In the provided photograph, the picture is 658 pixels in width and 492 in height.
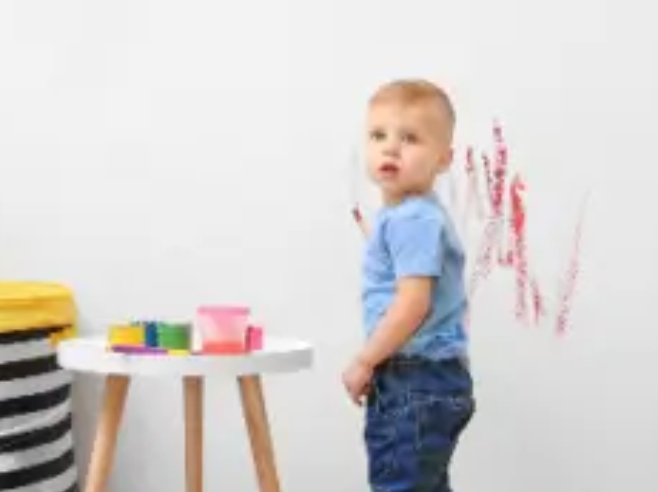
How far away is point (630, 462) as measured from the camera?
253 centimetres

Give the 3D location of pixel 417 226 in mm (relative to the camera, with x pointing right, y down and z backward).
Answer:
(143, -31, -1997)

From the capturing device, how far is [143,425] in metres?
2.58

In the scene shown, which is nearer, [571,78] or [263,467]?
[263,467]

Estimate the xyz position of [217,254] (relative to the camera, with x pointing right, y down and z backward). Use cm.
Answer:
(-23, 2, -257)

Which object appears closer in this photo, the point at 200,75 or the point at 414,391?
the point at 414,391

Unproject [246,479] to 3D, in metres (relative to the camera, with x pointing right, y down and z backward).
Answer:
(-0.17, 0.49, -2.55)

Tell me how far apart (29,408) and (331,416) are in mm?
623

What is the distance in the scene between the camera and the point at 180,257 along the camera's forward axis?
2.58m

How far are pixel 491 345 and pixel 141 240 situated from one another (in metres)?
0.76

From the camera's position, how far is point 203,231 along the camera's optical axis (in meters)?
2.57

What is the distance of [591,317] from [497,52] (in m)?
0.58

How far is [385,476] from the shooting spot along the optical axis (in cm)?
203

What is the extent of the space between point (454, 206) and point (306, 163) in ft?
1.04

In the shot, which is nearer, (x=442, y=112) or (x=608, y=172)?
(x=442, y=112)

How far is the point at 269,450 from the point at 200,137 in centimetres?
81

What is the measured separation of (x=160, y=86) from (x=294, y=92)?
0.28 metres

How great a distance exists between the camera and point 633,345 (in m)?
2.53

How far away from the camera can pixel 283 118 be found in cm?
257

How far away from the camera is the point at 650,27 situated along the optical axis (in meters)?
2.55

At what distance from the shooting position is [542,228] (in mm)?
2546
